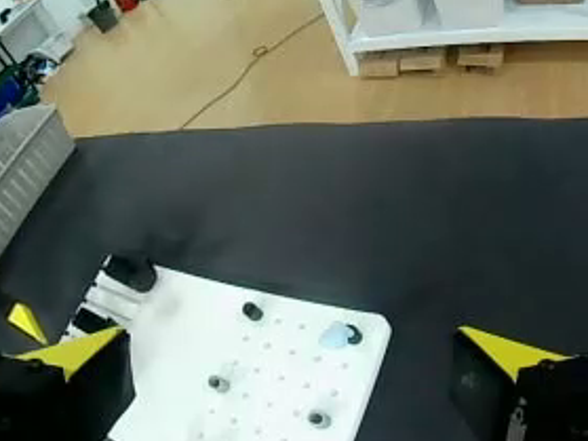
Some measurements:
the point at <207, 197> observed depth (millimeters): 446
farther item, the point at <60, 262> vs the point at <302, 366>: point at <60, 262>
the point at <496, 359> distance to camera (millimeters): 85
